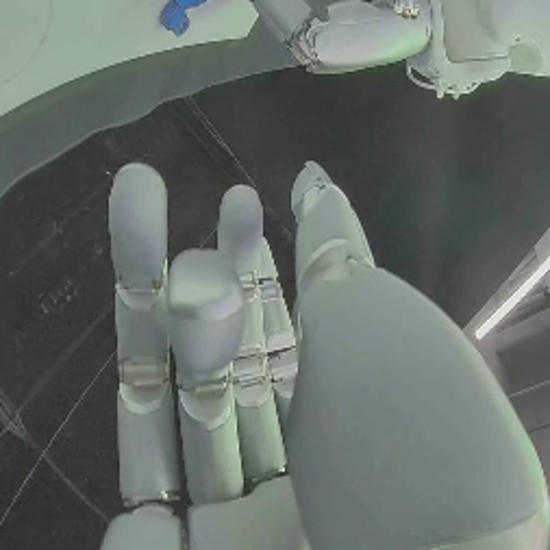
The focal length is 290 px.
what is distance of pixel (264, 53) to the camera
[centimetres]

45

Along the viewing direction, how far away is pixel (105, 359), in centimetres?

65

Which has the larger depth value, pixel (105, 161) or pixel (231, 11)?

pixel (105, 161)

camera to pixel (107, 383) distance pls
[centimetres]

65

